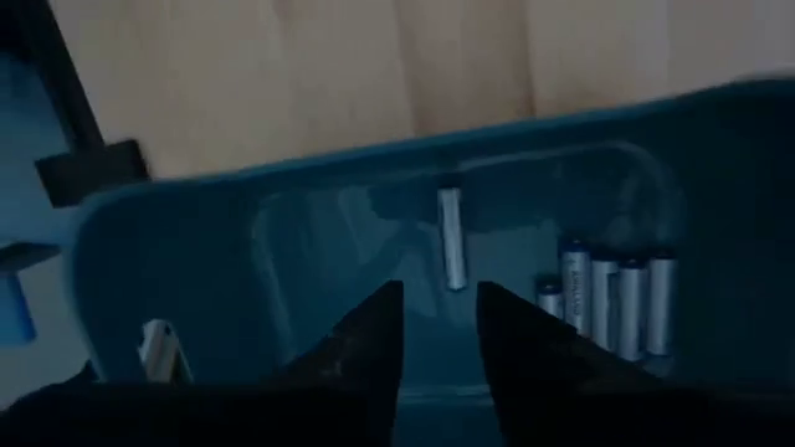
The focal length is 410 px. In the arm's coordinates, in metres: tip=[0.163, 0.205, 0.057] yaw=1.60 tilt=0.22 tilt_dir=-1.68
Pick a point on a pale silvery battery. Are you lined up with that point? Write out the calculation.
Pale silvery battery: pixel (663, 261)
Where the gripper would land: (457, 227)
Offset right in the picture ≈ 0.077 m
Offset up in the picture ≈ -0.008 m
Picture right, in the arm's axes = (cos(yaw), sin(yaw)) = (cos(1.60), sin(1.60)) = (-0.029, 1.000)
Picture up, in the arm's axes = (-sin(yaw), cos(yaw)) = (-1.000, -0.029)
Move = offset right × picture right + offset up × picture up = 0.077 × (-0.029, 1.000) + (-0.008) × (-1.000, -0.029) = (0.006, 0.077) m
Target = tip + move = (0.163, 0.205) + (0.006, 0.077) = (0.169, 0.282) m
Length of the move = √(0.006² + 0.077²) = 0.077 m
Lined up (within 0.02 m)? 0.077 ≥ 0.02, so no
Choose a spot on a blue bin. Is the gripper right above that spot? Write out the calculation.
Blue bin: pixel (241, 255)
Where the gripper would land: (457, 227)
Offset right in the picture ≈ -0.090 m
Offset up in the picture ≈ -0.015 m
Picture right, in the arm's axes = (cos(yaw), sin(yaw)) = (cos(1.60), sin(1.60)) = (-0.029, 1.000)
Picture up, in the arm's axes = (-sin(yaw), cos(yaw)) = (-1.000, -0.029)
Move = offset right × picture right + offset up × picture up = -0.090 × (-0.029, 1.000) + (-0.015) × (-1.000, -0.029) = (0.018, -0.090) m
Target = tip + move = (0.163, 0.205) + (0.018, -0.090) = (0.181, 0.115) m
Length of the move = √(0.018² + (-0.090)²) = 0.092 m
Lined up (within 0.02 m)? 0.092 ≥ 0.02, so no
